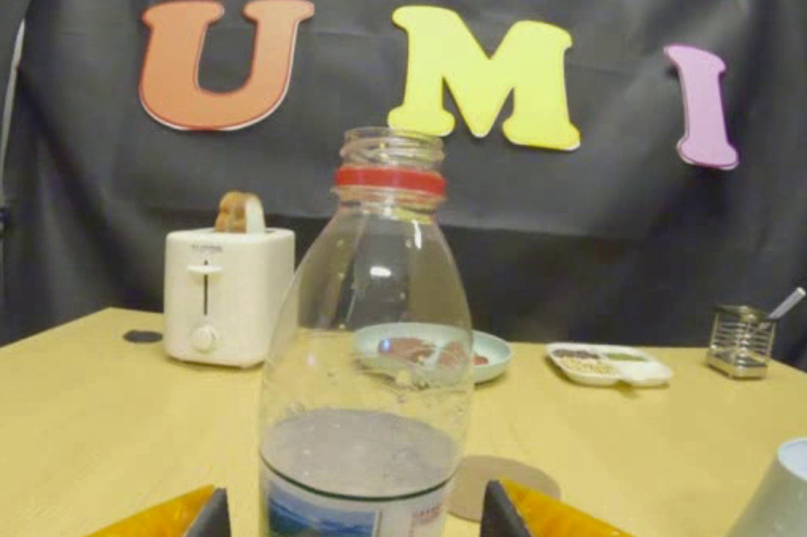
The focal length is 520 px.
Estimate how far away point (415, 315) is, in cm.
13.3
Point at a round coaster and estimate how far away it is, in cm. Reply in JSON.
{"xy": [477, 469], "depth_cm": 35.6}
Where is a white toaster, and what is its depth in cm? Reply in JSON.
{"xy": [223, 266], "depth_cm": 53.1}
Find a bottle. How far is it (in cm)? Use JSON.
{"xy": [364, 405], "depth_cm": 13.1}
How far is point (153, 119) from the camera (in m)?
0.80
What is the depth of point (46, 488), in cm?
27.2
